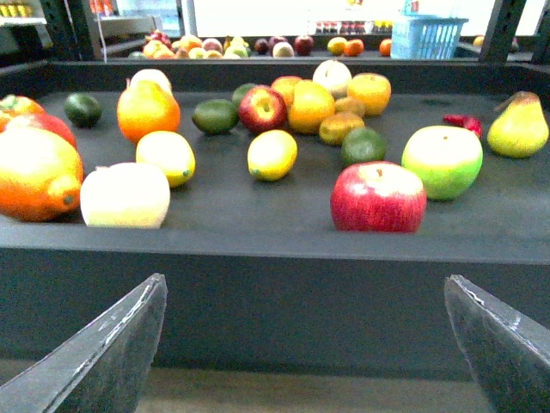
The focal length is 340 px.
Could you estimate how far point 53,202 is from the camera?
315 mm

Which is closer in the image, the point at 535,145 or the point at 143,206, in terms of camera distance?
the point at 143,206

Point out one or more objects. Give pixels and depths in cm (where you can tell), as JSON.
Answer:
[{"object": "dark green lime", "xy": [363, 146], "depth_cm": 45.3}, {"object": "green apple", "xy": [443, 161], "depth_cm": 35.9}, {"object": "yellow oval lemon", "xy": [272, 154], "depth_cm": 42.7}, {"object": "pale cream round fruit", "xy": [125, 195]}, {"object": "yellow-green pear", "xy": [517, 125], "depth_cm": 48.1}, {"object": "red apple", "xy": [378, 197], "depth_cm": 27.5}]

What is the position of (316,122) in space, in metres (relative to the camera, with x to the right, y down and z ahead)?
(0.069, -0.146, 0.566)

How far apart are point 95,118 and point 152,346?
642 millimetres

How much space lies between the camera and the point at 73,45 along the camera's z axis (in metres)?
0.921

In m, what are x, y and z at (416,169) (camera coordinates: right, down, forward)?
(0.156, -0.045, 0.376)

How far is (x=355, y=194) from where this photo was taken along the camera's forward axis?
0.284 metres

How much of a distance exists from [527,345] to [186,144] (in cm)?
40.8

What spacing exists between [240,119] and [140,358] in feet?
1.781

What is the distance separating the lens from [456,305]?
0.094 metres

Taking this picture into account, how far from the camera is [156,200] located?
312 millimetres

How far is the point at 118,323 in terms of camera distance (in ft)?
0.246

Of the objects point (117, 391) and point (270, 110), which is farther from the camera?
point (270, 110)

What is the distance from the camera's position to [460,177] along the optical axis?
36.1 centimetres

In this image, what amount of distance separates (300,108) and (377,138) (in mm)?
154

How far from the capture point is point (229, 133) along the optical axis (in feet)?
1.911
